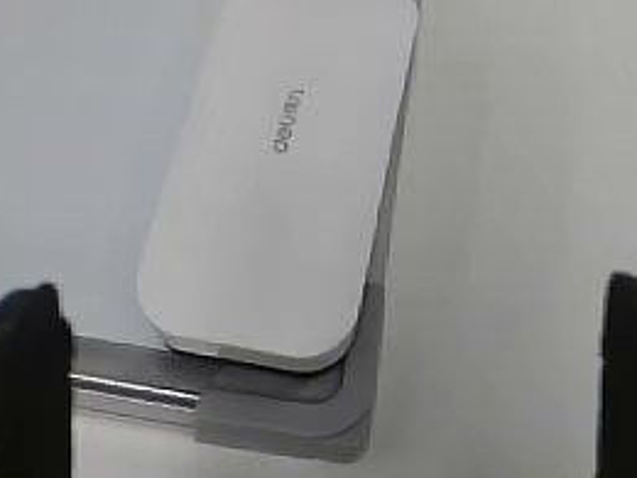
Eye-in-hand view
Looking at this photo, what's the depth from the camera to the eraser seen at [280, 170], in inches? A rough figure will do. I'd estimate 13 in.
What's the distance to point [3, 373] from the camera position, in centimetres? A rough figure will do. It's roughly 10 cm from the lens.
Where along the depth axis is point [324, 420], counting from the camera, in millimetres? Somewhere near 329 mm.
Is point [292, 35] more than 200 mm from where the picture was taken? Yes
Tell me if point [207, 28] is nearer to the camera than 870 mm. Yes
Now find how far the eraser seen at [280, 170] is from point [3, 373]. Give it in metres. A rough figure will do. approx 0.24 m
